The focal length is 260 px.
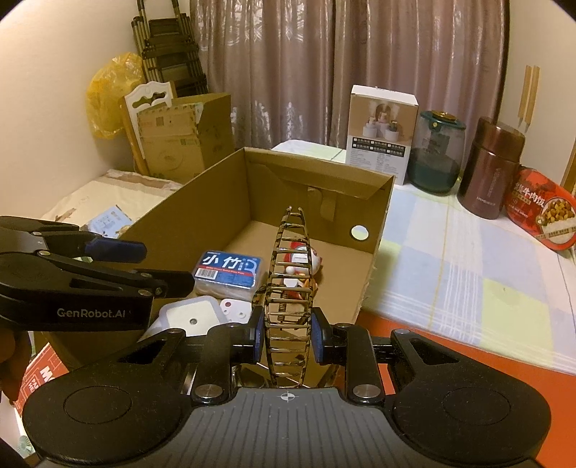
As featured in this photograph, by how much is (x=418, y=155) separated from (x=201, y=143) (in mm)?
877

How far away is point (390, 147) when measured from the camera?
487mm

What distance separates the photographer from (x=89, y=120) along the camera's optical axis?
107.4 centimetres

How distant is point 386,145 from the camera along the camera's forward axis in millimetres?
488

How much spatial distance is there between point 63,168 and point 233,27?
52.14 inches

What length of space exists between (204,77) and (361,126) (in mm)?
1657

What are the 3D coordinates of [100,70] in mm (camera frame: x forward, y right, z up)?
(957, -1029, 983)

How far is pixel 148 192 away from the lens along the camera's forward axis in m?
1.101

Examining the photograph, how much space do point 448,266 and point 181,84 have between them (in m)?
1.859

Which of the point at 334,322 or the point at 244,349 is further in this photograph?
the point at 334,322

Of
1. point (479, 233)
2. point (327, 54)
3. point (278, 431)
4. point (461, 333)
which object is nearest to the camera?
point (278, 431)

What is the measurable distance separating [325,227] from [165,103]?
131.5 centimetres

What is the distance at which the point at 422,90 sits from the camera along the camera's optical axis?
1063mm

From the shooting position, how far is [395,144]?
1.570 ft

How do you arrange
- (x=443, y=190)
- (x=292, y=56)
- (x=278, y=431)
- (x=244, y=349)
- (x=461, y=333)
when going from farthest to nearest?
(x=292, y=56) > (x=443, y=190) > (x=461, y=333) > (x=244, y=349) > (x=278, y=431)

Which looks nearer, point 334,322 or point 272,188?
point 334,322

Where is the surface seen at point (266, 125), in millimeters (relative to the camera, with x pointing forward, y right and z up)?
(1654, -138, 820)

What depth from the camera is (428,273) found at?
1.153 ft

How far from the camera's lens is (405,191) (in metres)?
0.519

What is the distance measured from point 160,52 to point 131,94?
0.508 m

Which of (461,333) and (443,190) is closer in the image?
(461,333)

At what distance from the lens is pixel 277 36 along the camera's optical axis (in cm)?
121.2

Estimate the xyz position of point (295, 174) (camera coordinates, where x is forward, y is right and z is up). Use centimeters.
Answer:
(35.0, 1.1, 9.9)
